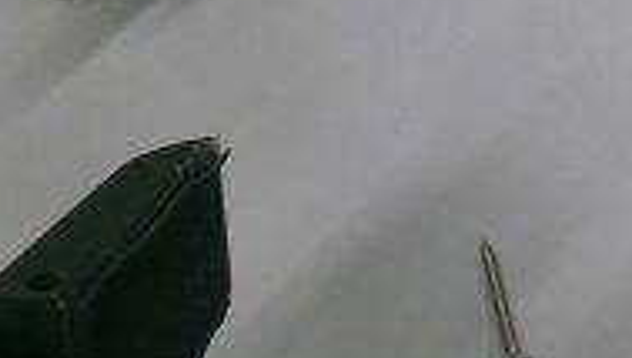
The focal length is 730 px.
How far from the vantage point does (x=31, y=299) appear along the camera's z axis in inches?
2.76

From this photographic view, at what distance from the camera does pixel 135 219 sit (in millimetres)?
82

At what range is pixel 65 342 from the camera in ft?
0.230

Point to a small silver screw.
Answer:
(503, 306)

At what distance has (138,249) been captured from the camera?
7.9 cm

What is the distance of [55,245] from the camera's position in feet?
0.260

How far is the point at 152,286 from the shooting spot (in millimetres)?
82

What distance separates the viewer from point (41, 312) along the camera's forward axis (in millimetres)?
70

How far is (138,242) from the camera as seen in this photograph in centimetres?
7.9
